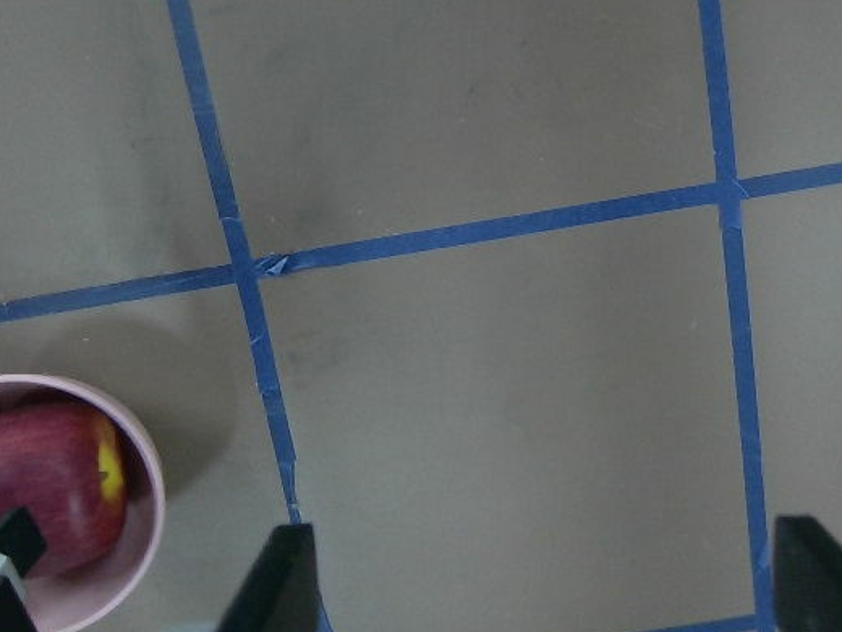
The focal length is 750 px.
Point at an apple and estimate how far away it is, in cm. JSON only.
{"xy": [47, 457], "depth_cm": 32.5}
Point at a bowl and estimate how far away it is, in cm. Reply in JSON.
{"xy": [72, 600], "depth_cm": 34.7}
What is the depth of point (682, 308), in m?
0.364
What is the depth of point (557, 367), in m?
0.369
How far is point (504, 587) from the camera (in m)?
0.394
